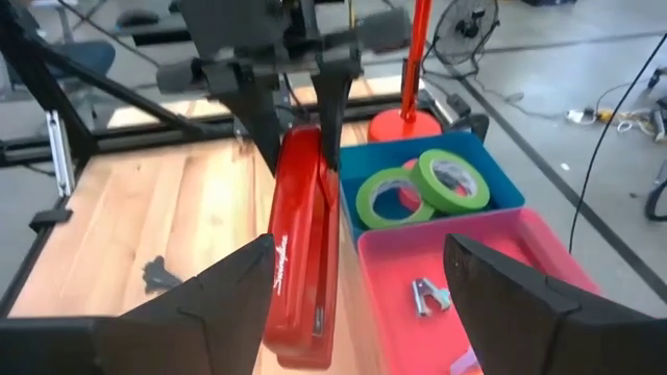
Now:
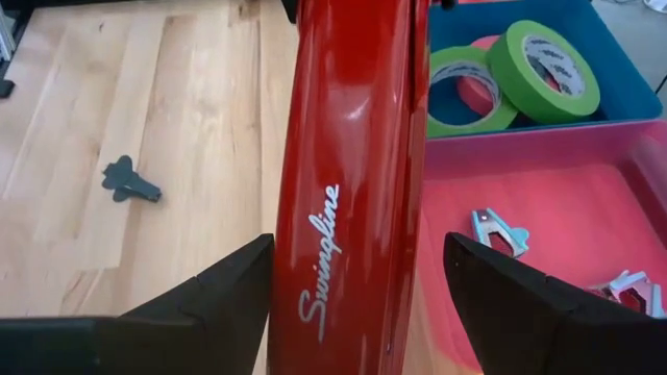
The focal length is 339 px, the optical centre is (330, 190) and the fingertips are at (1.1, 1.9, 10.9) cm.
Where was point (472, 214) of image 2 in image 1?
[412, 283]
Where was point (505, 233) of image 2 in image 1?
[435, 294]
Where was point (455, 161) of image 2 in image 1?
[395, 244]
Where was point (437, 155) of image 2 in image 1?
[384, 241]
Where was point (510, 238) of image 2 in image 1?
[438, 297]
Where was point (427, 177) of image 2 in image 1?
[379, 257]
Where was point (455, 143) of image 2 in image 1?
[391, 231]
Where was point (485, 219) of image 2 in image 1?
[421, 286]
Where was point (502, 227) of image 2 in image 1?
[433, 290]
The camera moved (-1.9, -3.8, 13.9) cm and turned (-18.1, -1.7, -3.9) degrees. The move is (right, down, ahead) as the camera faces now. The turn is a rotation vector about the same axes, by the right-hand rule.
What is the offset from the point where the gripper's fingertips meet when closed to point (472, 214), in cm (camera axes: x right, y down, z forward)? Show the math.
Same point in image 1: (412, 283)
Lens distortion: small
With the camera's turn undone = (412, 283) rotated by (18.1, 1.7, 3.9) degrees = (417, 179)
Parallax in x = 417 - 472 = -55 px
Pixels from centre = 417 - 330 = 87 px
Depth = (focal length * move right - pixels from centre * move ahead) / parallax = (339 * (-1.9) - 87 * 13.9) / (-55) = (-644.1 - 1209.3) / (-55) = -1853.4 / (-55) = 33.7 cm
Right of the camera = (x - centre x) * depth / focal length = (472 - 330) * 33.7 / 339 = 14.1 cm
Down from the camera = (y - centre y) * depth / focal length = (214 - 190) * 33.7 / 339 = 2.4 cm
From the fingertips = (right, down, depth) - fingertips = (14.1, 2.4, 33.7) - (1.1, 1.9, 10.9) = (13.0, 0.5, 22.8) cm
Would the fingertips close on that exact spot? no
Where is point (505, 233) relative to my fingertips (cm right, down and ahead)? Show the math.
Same point in image 1: (435, 294)
Lens distortion: small
With the camera's turn undone = (435, 294) rotated by (18.1, 1.7, 3.9) degrees = (437, 191)
Parallax in x = 437 - 505 = -68 px
Pixels from centre = 437 - 330 = 107 px
Depth = (focal length * move right - pixels from centre * move ahead) / parallax = (339 * (-1.9) - 107 * 13.9) / (-68) = (-644.1 - 1487.3) / (-68) = -2131.4 / (-68) = 31.3 cm
Right of the camera ≈ 16.3 cm
Down from the camera ≈ 4.1 cm
From the fingertips = (right, down, depth) - fingertips = (16.3, 4.1, 31.3) - (1.1, 1.9, 10.9) = (15.2, 2.2, 20.4) cm
Would the fingertips close on that exact spot? no
